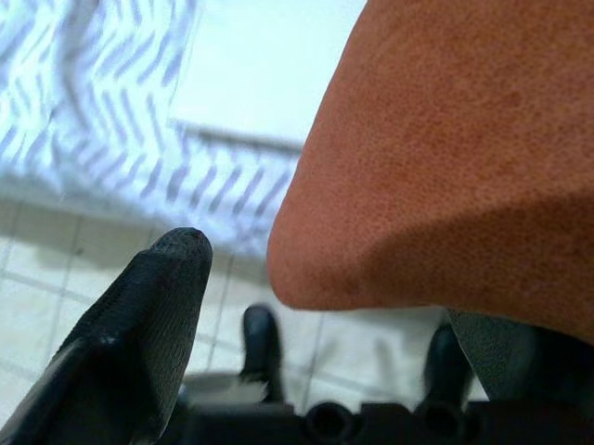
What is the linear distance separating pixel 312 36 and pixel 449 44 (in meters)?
0.155

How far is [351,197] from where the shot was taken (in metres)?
0.079

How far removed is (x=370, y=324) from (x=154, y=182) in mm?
481

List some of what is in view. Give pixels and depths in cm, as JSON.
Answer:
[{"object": "floor tiles", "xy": [56, 279], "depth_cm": 83.4}]

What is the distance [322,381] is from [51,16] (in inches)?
23.92

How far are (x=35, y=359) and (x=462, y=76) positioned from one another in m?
1.042

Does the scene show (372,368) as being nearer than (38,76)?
No

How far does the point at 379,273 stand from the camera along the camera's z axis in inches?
2.81

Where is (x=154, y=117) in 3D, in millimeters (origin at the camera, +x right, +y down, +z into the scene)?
(-93, -66, 239)

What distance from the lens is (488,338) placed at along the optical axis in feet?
0.256

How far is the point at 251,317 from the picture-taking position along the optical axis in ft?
2.172

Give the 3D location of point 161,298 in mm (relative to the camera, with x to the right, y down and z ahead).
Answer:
(-25, 14, 67)

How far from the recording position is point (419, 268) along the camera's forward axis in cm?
6.5

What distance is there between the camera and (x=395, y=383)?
61.0 centimetres

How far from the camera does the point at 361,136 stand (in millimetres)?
80

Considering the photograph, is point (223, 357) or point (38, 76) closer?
point (38, 76)

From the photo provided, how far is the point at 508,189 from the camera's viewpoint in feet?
0.180

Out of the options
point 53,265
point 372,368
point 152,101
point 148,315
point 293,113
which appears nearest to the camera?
point 148,315
